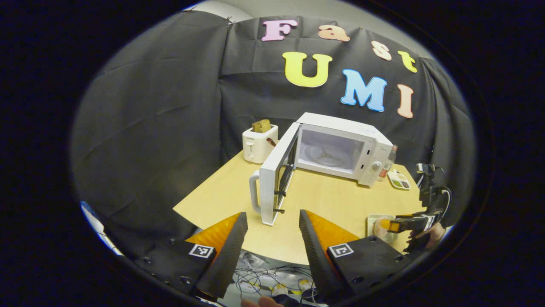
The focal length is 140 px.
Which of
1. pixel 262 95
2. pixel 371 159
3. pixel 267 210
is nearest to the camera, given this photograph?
pixel 267 210

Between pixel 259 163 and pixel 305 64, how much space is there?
843mm

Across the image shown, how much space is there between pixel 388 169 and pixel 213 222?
0.88 metres

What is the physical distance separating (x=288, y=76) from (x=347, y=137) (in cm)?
65.6

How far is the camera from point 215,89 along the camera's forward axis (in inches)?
34.12

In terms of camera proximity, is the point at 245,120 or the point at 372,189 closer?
the point at 372,189

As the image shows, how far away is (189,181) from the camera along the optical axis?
846mm

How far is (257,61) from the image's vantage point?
773 mm

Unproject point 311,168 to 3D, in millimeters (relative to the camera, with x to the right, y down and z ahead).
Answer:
(204, 73, 682)

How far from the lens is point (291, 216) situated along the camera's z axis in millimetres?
438

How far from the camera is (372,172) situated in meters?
0.52

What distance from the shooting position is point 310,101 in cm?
88.6

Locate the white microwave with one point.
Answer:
(340, 147)

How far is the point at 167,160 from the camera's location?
657 mm

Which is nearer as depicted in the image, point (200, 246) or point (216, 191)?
point (200, 246)

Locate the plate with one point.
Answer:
(377, 224)

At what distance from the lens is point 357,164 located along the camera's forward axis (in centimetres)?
56.4

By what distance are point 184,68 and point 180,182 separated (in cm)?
87.2

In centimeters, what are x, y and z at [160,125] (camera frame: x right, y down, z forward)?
(-64.1, -19.9, 55.9)

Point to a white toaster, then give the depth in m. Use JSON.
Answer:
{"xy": [259, 143], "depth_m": 0.674}
